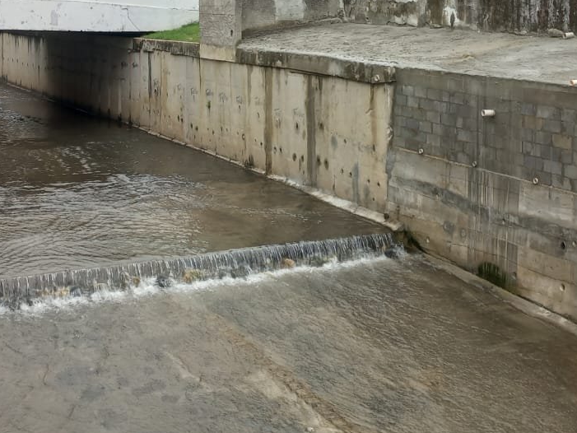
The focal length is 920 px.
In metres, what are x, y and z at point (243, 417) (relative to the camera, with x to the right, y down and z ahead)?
(-0.42, 1.87, 8.95)

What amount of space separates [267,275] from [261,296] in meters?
0.73

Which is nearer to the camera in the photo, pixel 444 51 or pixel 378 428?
pixel 378 428

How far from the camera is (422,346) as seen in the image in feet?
34.7

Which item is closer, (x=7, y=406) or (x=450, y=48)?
(x=7, y=406)

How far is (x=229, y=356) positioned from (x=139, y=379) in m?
1.05

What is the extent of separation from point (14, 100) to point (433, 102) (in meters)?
22.2

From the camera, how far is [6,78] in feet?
120

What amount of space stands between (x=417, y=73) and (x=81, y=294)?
5.70 metres

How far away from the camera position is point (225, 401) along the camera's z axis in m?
9.26

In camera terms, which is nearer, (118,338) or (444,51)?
(118,338)

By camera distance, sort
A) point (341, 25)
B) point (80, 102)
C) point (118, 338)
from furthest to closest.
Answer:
1. point (80, 102)
2. point (341, 25)
3. point (118, 338)

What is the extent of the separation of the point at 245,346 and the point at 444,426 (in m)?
2.58

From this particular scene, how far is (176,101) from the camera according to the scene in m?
22.7

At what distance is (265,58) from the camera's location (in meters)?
18.2

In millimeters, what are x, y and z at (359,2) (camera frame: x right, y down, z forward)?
(1568, -4744, 19925)

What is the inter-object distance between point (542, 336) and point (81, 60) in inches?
838

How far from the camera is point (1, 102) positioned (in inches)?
1226

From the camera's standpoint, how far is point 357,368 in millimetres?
10033

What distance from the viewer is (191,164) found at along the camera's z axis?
20.1m

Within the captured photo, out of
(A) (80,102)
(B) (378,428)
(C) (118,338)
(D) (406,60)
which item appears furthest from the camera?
(A) (80,102)

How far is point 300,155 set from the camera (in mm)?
17393

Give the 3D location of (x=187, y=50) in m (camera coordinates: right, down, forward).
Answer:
(-2.42, -3.97, 21.76)
